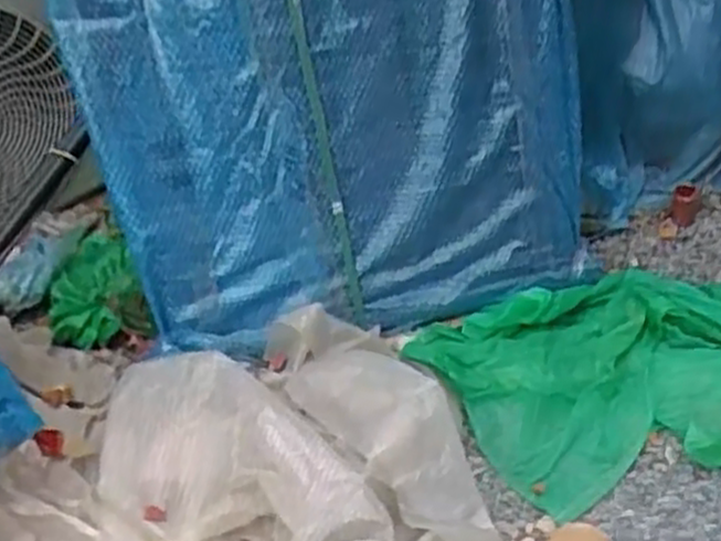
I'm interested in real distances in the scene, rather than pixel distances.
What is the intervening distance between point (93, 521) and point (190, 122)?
61.4cm

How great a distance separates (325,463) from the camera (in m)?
1.31

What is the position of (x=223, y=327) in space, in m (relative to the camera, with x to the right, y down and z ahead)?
(-0.229, 0.098, 1.541)

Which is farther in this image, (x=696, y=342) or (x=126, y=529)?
(x=696, y=342)

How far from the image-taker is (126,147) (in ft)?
4.69

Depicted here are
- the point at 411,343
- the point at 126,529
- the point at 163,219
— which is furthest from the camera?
the point at 411,343

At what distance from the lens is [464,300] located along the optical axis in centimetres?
163.9

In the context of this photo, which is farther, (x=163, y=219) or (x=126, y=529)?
(x=163, y=219)

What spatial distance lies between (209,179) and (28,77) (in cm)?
39.5

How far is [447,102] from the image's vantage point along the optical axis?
1519mm

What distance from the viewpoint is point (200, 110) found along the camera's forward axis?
1.42 meters

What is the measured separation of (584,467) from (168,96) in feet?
2.91

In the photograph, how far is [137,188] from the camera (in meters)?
1.44

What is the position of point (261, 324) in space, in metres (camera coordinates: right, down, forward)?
(-0.167, 0.093, 1.542)

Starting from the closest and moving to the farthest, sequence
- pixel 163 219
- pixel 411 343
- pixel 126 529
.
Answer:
pixel 126 529 < pixel 163 219 < pixel 411 343

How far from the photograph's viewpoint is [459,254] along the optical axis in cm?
160.7

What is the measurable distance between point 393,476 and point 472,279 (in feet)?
1.49

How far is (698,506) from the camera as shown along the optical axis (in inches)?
54.13

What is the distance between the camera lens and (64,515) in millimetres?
1307

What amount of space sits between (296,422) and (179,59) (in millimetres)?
576

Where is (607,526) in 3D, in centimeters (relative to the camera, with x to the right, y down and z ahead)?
(39.1, 40.6, 134.7)

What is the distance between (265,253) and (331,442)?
35.0 centimetres

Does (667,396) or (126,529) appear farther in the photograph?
(667,396)
